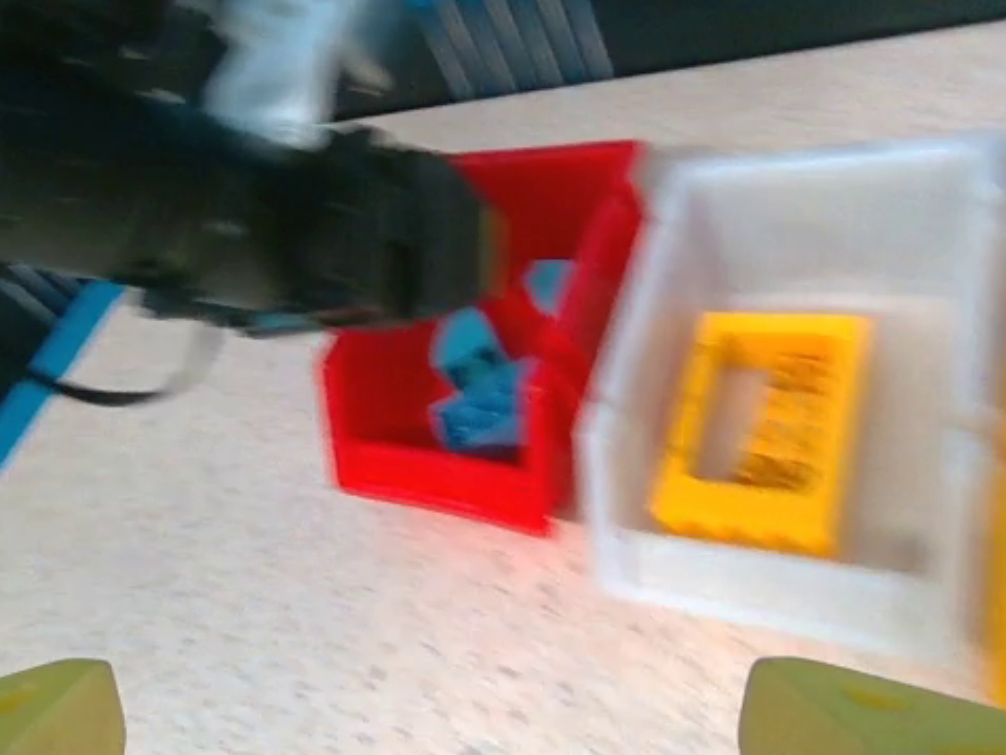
the white bin seen at (893, 233) est. width: 13 centimeters.
